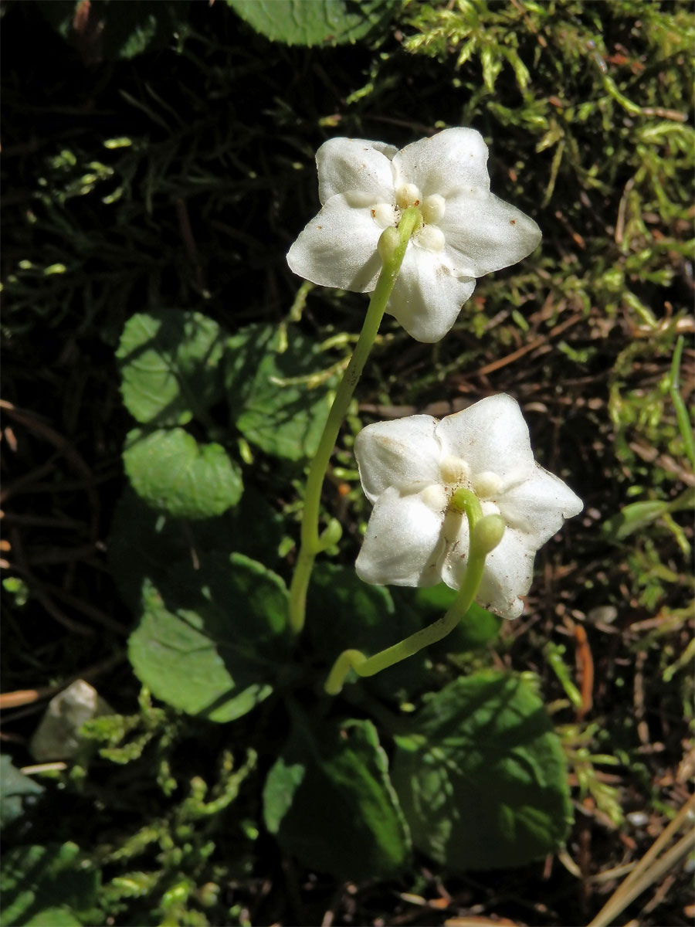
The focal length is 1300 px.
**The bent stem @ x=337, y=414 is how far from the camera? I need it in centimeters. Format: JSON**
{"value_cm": 9.6}

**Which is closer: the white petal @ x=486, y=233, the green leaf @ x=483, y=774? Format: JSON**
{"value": "white petal"}

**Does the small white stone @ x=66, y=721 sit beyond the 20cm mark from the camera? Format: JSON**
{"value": false}

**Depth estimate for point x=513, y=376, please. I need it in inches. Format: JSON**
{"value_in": 5.2}

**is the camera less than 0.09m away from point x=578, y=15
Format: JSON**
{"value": false}

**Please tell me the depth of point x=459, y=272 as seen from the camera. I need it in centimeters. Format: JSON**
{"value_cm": 9.5}

